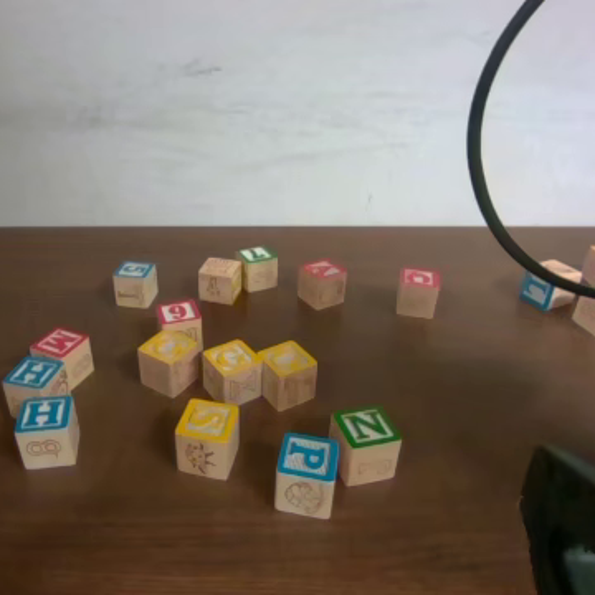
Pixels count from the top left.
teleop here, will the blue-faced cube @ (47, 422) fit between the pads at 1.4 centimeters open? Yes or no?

no

